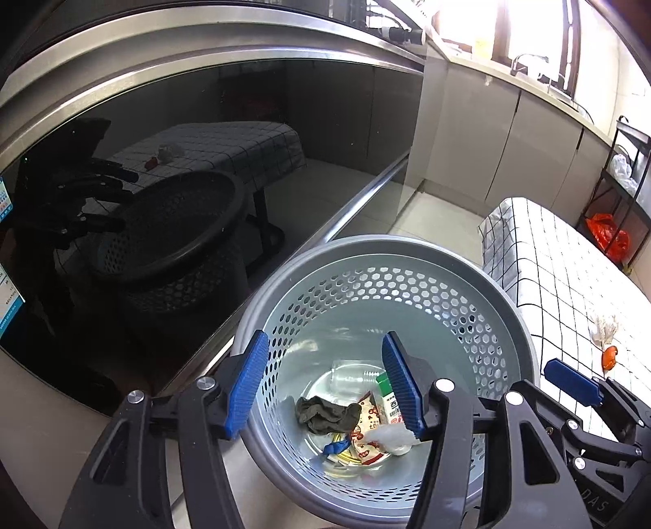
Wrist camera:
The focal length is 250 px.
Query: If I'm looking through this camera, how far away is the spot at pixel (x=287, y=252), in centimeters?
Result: Around 33.2 centimeters.
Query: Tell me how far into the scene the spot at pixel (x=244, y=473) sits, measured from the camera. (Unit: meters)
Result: I'd say 0.305 meters.
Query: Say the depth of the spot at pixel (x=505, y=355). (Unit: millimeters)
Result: Its depth is about 194 millimeters.
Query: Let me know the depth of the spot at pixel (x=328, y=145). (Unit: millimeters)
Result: The depth is 295 millimeters.
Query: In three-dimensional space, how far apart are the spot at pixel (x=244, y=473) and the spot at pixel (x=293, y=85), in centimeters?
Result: They're about 54.6 centimeters apart.
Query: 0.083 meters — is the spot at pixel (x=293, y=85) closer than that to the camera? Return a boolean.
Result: false
